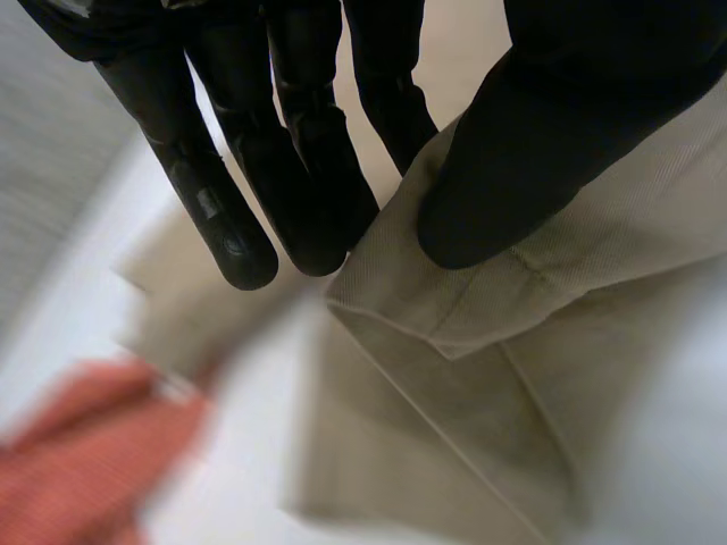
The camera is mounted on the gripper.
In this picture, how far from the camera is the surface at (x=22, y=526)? About 29.7 centimeters
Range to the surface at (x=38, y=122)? About 62.4 centimeters
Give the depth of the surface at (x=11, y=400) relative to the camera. About 50.1 centimeters
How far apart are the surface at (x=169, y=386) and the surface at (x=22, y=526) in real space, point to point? About 12.5 centimeters
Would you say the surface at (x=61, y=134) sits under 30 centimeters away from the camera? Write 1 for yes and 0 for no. 0
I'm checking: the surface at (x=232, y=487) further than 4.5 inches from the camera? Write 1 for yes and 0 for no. 1
